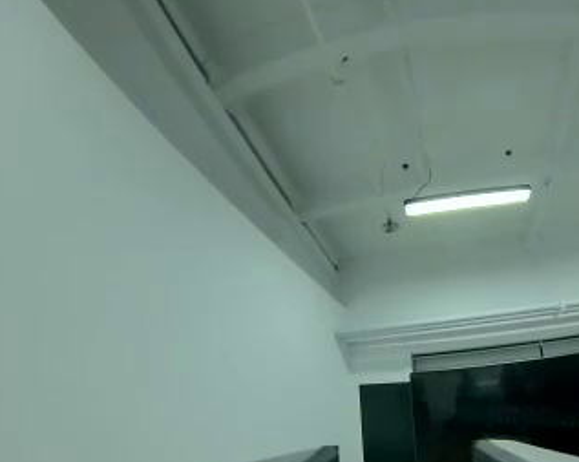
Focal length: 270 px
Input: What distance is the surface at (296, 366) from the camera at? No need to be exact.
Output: approximately 2.3 meters
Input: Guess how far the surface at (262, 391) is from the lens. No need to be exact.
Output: approximately 1.8 meters
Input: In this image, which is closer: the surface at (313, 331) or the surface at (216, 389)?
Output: the surface at (216, 389)
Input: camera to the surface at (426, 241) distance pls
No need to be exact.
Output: approximately 3.5 meters
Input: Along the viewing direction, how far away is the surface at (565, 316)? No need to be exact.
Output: approximately 2.0 meters
